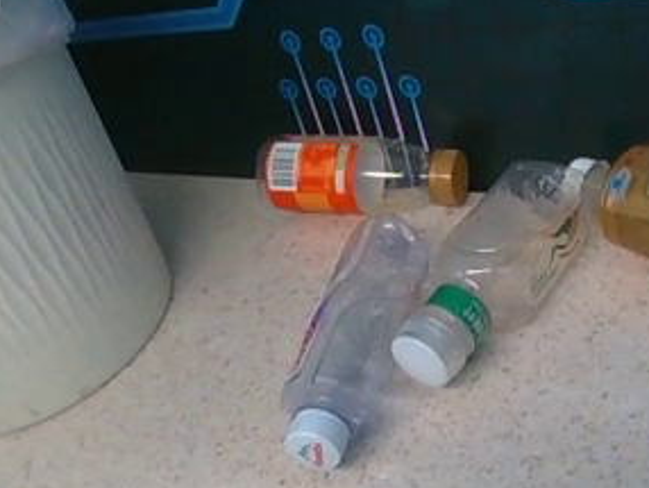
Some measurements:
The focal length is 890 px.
How far away from the viewer does the surface at (x=482, y=146) sit in mm? Answer in JSON.
Answer:
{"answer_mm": 645}
Do you think the surface at (x=452, y=475) or the surface at (x=405, y=128) is closer to the camera? Answer in JSON.
Answer:
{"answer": "surface at (x=452, y=475)"}
For this image, is the camera closer to the surface at (x=616, y=71) or not, when compared with the surface at (x=509, y=427)? Answer in JSON.
Answer:
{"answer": false}
Looking at this photo, would you say the surface at (x=348, y=350) is nearer to the camera than the surface at (x=62, y=427)? Answer in JSON.
Answer:
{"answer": true}
If I drew a straight line from the surface at (x=348, y=350) to the surface at (x=482, y=146), how long would it be in mm? Answer in JSON.
Answer:
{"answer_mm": 223}
Estimate how far the surface at (x=452, y=475) lies from the surface at (x=509, y=427) in the physical scene. Answer in mm. Answer in JSON.
Answer:
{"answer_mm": 42}
